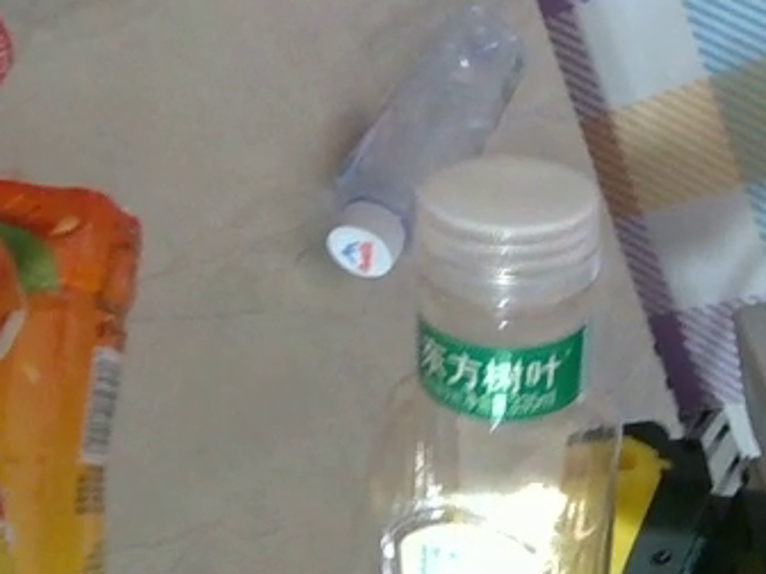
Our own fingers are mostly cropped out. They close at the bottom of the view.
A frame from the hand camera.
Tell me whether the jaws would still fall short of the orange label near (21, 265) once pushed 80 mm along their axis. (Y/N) Y
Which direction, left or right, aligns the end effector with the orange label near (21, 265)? left
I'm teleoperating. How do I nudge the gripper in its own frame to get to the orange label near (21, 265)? left 122 mm / down 45 mm / forward 153 mm
